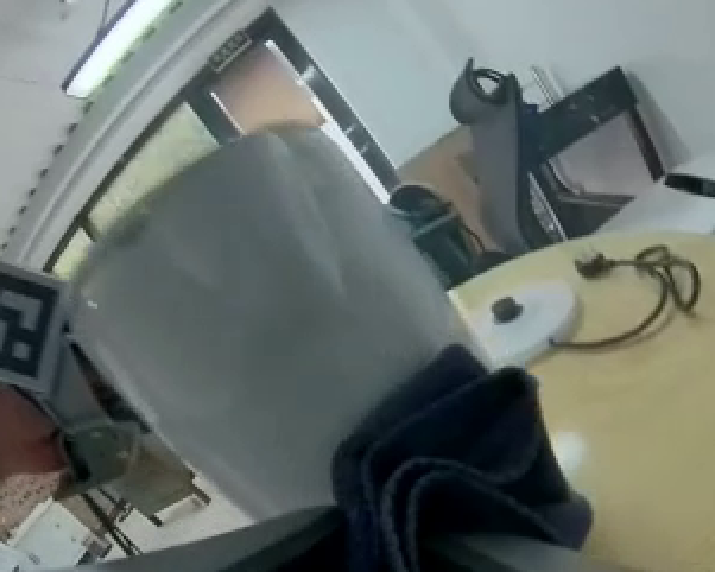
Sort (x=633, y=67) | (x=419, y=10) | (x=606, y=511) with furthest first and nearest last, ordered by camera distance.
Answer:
(x=419, y=10), (x=633, y=67), (x=606, y=511)

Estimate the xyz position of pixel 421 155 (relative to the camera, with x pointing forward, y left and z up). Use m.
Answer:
(2.275, -0.410, 0.859)

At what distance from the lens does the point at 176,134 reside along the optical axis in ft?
8.883

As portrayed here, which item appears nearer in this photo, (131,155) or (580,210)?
(580,210)

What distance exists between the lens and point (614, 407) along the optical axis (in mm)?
195

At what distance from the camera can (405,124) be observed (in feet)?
7.612

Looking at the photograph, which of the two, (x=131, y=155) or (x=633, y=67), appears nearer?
(x=633, y=67)

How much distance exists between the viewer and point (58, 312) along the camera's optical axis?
0.163 meters

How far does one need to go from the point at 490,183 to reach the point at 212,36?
2.368m

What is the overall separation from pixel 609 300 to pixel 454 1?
203.2 centimetres

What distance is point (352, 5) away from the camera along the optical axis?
83.88 inches

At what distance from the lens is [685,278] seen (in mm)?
230

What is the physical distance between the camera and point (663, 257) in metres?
0.266

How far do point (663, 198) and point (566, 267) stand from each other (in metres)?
0.719

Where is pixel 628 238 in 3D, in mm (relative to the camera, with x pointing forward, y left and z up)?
(353, -311, 63)

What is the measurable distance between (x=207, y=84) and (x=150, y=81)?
1.416 feet

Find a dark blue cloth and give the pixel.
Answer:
(421, 492)

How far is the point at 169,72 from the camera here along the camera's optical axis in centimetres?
231.0
